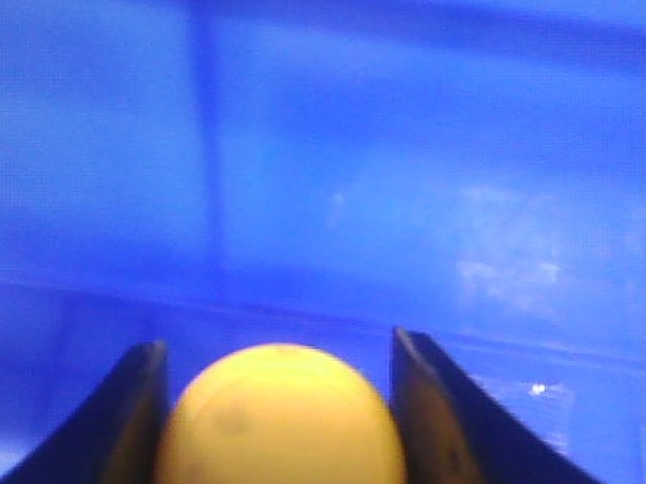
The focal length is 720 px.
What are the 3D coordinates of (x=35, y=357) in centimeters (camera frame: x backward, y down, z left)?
(-17.0, 2.7, 6.8)

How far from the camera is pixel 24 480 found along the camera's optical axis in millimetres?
77

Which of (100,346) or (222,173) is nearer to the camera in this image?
(222,173)

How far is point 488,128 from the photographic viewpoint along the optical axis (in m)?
0.096

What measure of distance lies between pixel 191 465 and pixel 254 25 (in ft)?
0.191

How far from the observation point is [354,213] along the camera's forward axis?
123mm

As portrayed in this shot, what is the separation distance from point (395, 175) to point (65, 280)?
96 mm

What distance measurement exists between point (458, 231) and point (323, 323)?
0.063 m

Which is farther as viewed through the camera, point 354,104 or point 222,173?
point 222,173

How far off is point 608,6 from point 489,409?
0.049 m

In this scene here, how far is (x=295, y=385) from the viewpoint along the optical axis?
10.5 centimetres

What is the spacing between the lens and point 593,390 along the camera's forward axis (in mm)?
182

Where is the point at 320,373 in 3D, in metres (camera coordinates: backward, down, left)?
(-0.107, 0.019, 0.000)

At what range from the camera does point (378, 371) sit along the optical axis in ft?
0.580

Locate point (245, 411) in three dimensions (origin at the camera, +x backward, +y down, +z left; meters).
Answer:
(-0.101, 0.024, 0.011)

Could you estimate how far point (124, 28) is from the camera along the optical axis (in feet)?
0.274

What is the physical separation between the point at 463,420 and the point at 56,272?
0.360ft

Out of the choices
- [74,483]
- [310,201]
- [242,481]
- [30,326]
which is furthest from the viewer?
[30,326]

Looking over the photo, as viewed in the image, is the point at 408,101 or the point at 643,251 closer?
the point at 408,101

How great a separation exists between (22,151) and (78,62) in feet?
0.099

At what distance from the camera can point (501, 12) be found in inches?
2.98

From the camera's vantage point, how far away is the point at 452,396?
94 mm

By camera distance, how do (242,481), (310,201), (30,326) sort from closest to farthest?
(242,481)
(310,201)
(30,326)
